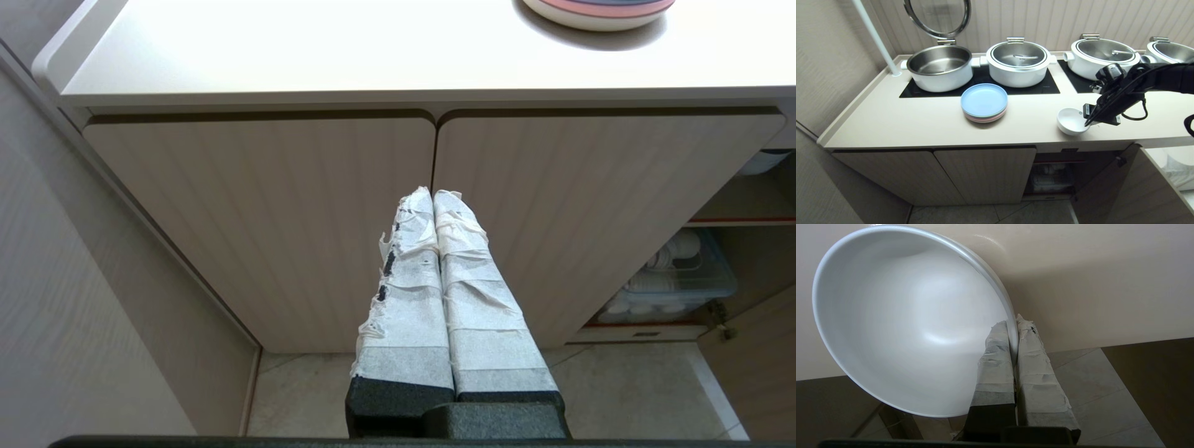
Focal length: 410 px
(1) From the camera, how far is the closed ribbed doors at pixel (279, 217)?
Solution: 59.7 cm.
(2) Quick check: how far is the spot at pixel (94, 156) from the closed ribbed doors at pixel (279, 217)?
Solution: 24.3 cm.
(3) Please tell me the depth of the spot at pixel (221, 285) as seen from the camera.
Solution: 78.6 cm.
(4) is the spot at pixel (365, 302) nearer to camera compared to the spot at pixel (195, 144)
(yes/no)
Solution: No.
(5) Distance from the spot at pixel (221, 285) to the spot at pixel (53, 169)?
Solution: 35.8 cm.
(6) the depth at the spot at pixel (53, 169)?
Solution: 48.6 cm.
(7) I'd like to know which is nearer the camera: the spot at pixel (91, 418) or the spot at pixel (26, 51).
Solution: The spot at pixel (26, 51).
